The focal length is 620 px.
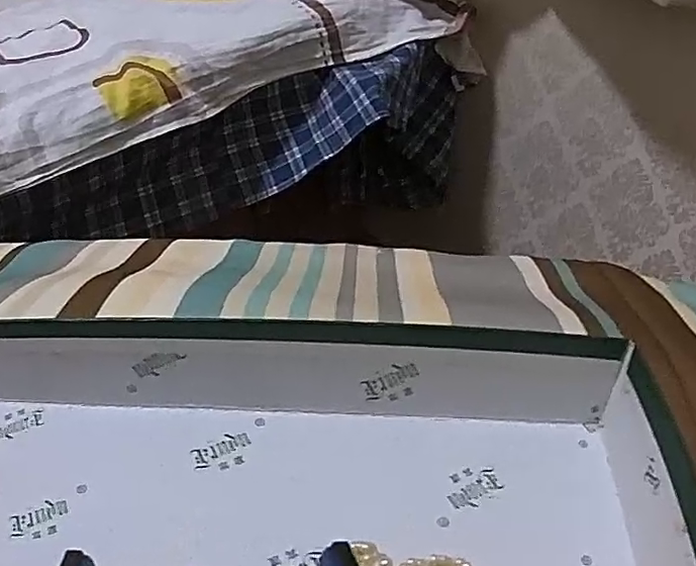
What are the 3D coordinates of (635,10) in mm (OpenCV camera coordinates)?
(349, -328, 621)

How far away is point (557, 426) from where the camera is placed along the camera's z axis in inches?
7.75

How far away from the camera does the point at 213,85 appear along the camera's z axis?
606 millimetres

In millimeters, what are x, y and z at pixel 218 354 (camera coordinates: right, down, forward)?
(-39, 22, 186)

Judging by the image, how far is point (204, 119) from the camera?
0.60 meters

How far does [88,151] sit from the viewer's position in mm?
536

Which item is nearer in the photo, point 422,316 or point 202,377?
point 202,377

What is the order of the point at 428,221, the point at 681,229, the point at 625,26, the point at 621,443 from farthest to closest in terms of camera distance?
the point at 428,221, the point at 681,229, the point at 625,26, the point at 621,443

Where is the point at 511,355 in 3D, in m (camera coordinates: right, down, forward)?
(0.050, 0.020, 0.185)

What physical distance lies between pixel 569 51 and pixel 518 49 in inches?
3.00

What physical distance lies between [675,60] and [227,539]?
0.71 metres

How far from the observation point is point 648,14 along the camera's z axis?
2.007 feet

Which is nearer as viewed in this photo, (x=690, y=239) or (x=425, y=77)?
(x=690, y=239)

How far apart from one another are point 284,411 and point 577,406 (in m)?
0.10

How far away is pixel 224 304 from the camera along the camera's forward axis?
239 mm

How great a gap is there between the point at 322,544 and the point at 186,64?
1.792 feet

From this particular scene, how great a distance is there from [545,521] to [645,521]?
0.03 metres

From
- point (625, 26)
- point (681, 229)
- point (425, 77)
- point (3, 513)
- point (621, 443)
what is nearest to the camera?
point (3, 513)

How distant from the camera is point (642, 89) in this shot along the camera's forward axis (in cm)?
66.2

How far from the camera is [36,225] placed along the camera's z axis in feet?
1.74

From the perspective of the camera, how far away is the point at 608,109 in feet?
2.33

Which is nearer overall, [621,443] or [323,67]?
[621,443]

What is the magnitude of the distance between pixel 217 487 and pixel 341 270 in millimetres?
148
